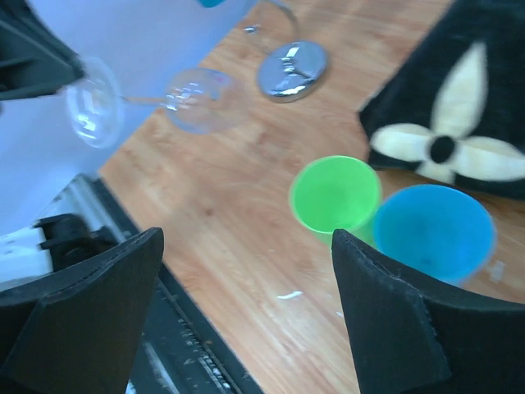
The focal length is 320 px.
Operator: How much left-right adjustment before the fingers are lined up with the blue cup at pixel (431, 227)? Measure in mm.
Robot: right 177 mm
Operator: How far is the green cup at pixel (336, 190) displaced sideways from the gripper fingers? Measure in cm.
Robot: right 9.3 cm
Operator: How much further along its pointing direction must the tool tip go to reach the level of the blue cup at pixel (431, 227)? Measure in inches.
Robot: approx. 3.9 in
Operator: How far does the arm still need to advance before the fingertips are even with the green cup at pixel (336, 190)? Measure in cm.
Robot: approx. 15.5 cm
